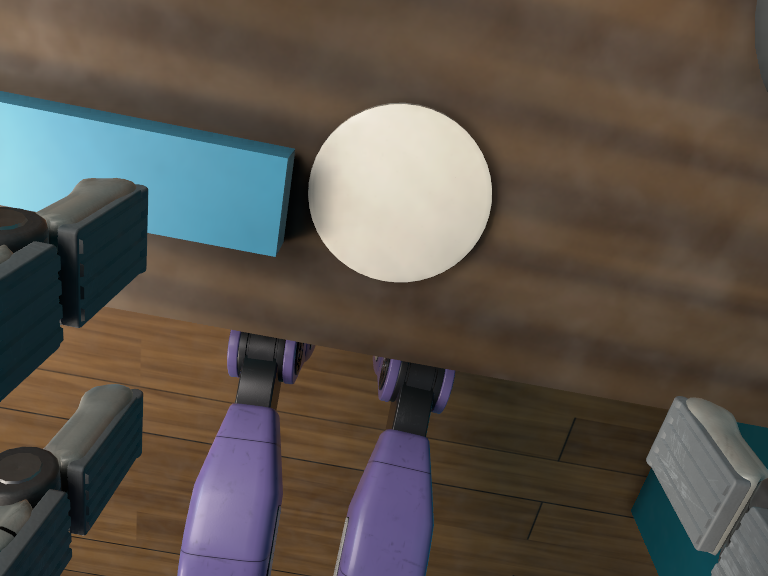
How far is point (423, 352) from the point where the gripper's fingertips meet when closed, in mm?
270

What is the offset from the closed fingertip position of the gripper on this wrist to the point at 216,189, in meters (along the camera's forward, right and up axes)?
(0.200, -0.101, 0.079)

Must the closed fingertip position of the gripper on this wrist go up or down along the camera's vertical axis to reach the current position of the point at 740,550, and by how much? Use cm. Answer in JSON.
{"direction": "down", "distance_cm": 2.7}

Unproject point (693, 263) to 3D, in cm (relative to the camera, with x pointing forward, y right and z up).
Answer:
(38.7, 19.3, 1.5)

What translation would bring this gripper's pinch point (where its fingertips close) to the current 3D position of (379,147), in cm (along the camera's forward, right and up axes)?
(20.5, -0.8, 10.4)

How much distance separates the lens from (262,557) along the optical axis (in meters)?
0.71

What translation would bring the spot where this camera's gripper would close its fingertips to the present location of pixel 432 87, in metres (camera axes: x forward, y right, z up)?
(0.196, 0.022, 0.135)

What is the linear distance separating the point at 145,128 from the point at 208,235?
6.8cm

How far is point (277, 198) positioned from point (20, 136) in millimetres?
145

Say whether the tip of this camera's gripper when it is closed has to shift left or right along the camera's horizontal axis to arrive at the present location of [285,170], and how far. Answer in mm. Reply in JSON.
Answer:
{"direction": "left", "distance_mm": 61}

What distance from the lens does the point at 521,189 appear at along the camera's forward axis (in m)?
0.37

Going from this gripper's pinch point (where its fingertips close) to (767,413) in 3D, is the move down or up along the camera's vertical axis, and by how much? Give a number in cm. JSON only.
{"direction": "down", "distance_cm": 6.5}

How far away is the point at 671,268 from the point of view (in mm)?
388

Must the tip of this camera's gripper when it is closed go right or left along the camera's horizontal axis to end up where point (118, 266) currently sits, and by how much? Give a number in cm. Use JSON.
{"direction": "left", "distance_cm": 5.9}

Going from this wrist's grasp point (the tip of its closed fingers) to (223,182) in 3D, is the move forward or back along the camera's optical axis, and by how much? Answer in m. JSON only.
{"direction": "forward", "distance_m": 0.198}

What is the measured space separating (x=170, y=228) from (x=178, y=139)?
5.3 centimetres

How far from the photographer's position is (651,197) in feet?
1.21

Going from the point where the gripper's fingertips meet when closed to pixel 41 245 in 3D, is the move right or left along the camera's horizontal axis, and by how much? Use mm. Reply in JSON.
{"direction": "left", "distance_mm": 61}

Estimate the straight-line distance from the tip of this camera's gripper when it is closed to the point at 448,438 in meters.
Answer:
1.36

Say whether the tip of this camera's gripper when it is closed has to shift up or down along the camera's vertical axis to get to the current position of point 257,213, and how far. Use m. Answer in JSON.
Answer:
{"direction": "up", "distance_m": 0.066}
